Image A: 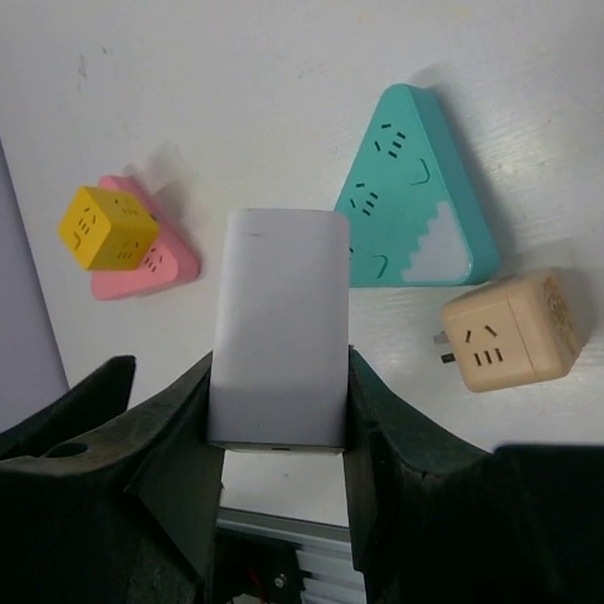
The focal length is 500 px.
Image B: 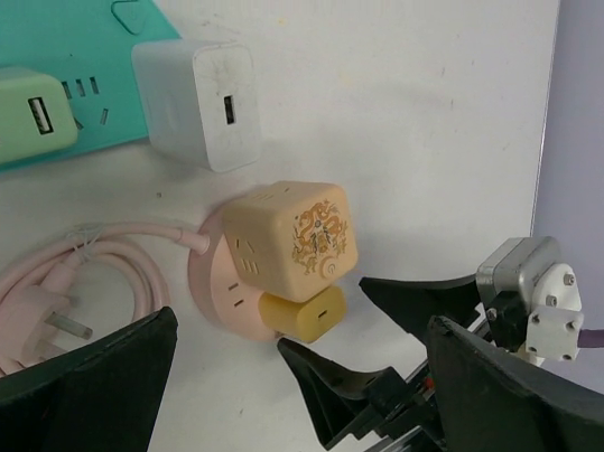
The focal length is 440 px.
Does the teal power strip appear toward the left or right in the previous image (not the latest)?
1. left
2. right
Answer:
2.
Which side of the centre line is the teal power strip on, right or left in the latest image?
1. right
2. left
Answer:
2.
